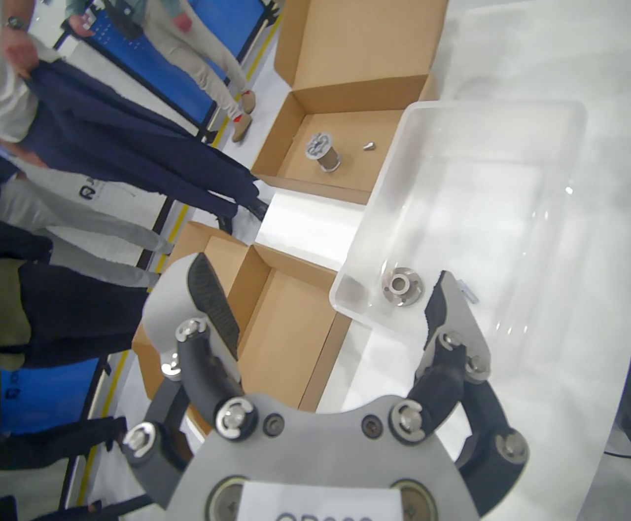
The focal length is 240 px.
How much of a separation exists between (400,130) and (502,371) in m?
0.335

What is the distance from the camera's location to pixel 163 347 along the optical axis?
84 millimetres

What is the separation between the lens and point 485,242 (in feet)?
0.998

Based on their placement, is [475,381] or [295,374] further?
[295,374]

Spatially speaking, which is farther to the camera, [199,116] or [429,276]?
[199,116]

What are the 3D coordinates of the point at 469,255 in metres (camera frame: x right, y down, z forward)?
(0.209, -0.009, 0.310)

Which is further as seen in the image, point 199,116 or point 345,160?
point 199,116

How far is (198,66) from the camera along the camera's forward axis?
1.410 m

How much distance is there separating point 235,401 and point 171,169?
1199mm

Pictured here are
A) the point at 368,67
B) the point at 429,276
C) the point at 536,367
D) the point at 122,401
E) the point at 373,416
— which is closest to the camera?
the point at 373,416

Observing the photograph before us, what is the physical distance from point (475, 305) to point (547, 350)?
0.085 metres

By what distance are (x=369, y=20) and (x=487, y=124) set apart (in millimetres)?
292

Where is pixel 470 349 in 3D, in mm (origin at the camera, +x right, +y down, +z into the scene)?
(57, 32, 84)

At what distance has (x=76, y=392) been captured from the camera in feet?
5.586

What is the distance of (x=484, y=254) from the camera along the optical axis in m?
0.302

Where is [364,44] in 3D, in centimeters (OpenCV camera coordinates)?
(9.1, -39.0, 40.0)

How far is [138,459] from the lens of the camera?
0.062m

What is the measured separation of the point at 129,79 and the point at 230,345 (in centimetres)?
232.1

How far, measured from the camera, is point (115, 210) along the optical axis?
1779mm

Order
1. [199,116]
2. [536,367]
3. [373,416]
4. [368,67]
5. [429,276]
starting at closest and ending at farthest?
[373,416] → [536,367] → [429,276] → [368,67] → [199,116]

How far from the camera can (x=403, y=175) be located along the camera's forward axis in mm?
366

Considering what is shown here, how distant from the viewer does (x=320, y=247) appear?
0.424 m

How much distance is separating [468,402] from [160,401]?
4.17 inches
